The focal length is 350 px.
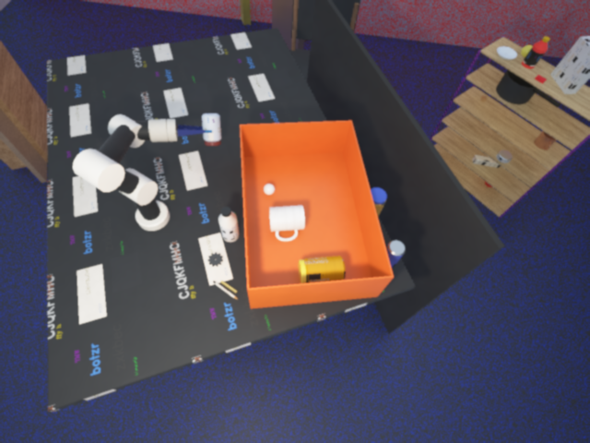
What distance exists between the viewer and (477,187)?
2.536m

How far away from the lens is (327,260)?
107.0 cm

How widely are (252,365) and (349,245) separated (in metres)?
1.031

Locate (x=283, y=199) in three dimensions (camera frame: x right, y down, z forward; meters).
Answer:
(-0.042, -0.079, 1.268)

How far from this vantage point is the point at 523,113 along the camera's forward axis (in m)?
1.948

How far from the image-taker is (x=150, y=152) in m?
1.344

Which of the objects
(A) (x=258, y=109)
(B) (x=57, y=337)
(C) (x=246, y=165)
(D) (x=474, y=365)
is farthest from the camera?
(D) (x=474, y=365)

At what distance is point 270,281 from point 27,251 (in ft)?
5.953

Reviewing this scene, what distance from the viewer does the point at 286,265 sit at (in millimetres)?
1139

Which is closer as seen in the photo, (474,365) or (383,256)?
(383,256)

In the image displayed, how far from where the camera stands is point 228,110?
1484 millimetres

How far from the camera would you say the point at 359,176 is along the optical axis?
1201 millimetres

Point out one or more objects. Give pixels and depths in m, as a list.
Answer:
- mug [287,220]: 1.138 m
- bottle [229,224]: 1.079 m
- jar [322,269]: 1.053 m

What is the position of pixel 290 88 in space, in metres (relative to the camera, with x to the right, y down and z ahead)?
(-0.019, -0.603, 1.579)

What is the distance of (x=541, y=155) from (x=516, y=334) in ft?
3.438

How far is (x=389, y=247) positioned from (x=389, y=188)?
557 millimetres

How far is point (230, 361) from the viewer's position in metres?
1.849

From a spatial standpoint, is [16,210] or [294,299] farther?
[16,210]
